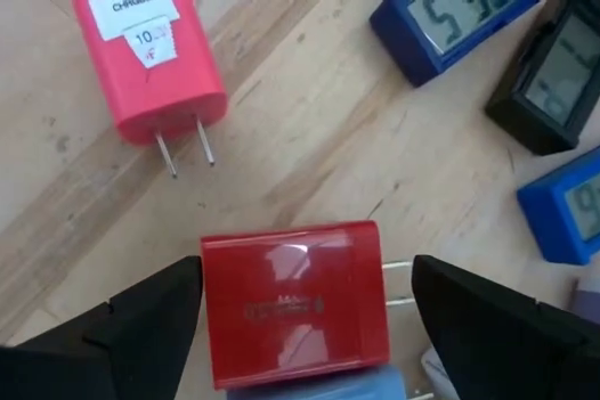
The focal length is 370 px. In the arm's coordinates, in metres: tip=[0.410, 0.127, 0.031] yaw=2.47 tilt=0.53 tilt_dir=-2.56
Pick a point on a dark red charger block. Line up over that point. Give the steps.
Dark red charger block: pixel (292, 299)
Where the gripper would land: (306, 270)
Error right in the image: about -0.008 m
Error up in the image: about -0.005 m
Image right, in the arm's axes = (cos(yaw), sin(yaw)) = (cos(2.47), sin(2.47)) = (-0.783, 0.622)
Image up, in the arm's axes = (-sin(yaw), cos(yaw)) = (-0.622, -0.783)
Move = error right * image right + error up * image up = -0.008 * (-0.783, 0.622) + (-0.005) * (-0.622, -0.783) = (0.009, -0.001) m
Target = tip + move = (0.410, 0.127) + (0.009, -0.001) = (0.419, 0.126) m
Length of the move = sqrt(0.009^2 + (-0.001)^2) = 0.009 m
Lined up to begin with (within 0.02 m)? 0.009 < 0.02, so yes
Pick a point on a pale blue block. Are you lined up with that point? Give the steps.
Pale blue block: pixel (315, 392)
Where the gripper would land: (306, 270)
Error right in the image: about 0.001 m
Error up in the image: about -0.031 m
Image right, in the arm's axes = (cos(yaw), sin(yaw)) = (cos(2.47), sin(2.47)) = (-0.783, 0.622)
Image up, in the arm's axes = (-sin(yaw), cos(yaw)) = (-0.622, -0.783)
Move = error right * image right + error up * image up = 0.001 * (-0.783, 0.622) + (-0.031) * (-0.622, -0.783) = (0.018, 0.025) m
Target = tip + move = (0.410, 0.127) + (0.018, 0.025) = (0.428, 0.152) m
Length of the move = sqrt(0.018^2 + 0.025^2) = 0.031 m
Lined up (within 0.02 m)? 0.031 >= 0.02, so no
